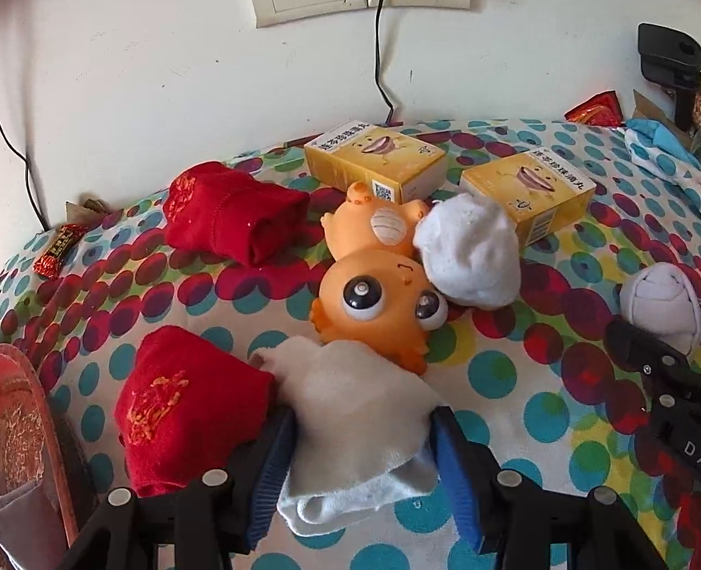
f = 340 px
the spot at (248, 211) observed depth (inches) ... 6.6
foreground pick, the spot at (521, 150) vs the loose white sock seen at (356, 416) ... loose white sock seen at (356, 416)
distant one of the spot at (116, 255), the spot at (370, 402) ... spot at (116, 255)
Euclidean the spot at (248, 211)–the loose white sock seen at (356, 416) (inches) ... 4.7
depth reading for the spot at (461, 59) (inches) ... 9.4
the spot at (583, 428) vs the spot at (228, 343) nearer ... spot at (583, 428)
